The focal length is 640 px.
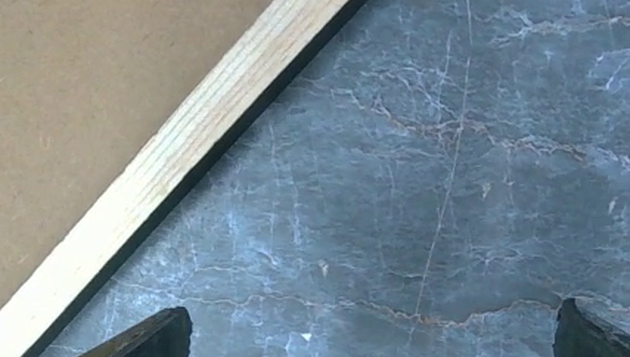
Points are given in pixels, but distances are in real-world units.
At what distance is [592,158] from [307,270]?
9.7 centimetres

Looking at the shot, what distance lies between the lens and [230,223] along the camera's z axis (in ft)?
0.692

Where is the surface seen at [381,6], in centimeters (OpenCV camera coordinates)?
(2.1, -5.1, 19.8)

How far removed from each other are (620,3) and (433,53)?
5.7cm

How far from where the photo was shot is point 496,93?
19.4 cm

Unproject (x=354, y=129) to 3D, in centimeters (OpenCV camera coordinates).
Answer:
(1.3, -1.5, 20.2)

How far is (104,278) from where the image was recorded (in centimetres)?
21.1

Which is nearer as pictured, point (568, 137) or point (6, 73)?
point (568, 137)

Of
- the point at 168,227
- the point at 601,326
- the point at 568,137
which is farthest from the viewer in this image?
the point at 168,227

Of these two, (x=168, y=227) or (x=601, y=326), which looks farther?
(x=168, y=227)

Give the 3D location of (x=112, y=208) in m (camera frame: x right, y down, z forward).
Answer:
(-0.062, 0.010, 0.206)

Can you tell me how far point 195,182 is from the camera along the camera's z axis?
208 millimetres

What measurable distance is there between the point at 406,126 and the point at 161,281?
0.314ft

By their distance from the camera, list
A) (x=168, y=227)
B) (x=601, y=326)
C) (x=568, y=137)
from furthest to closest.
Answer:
(x=168, y=227)
(x=568, y=137)
(x=601, y=326)

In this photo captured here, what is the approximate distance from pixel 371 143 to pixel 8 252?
0.124 meters

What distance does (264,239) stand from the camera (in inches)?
8.25

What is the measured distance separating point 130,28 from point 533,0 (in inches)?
4.86

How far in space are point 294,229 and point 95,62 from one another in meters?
0.081

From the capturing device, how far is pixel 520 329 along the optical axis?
19.8 centimetres

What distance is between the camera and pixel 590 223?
192 millimetres

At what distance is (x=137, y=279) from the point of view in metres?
0.218

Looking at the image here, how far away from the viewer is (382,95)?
0.200 meters

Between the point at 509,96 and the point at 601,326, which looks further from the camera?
the point at 509,96
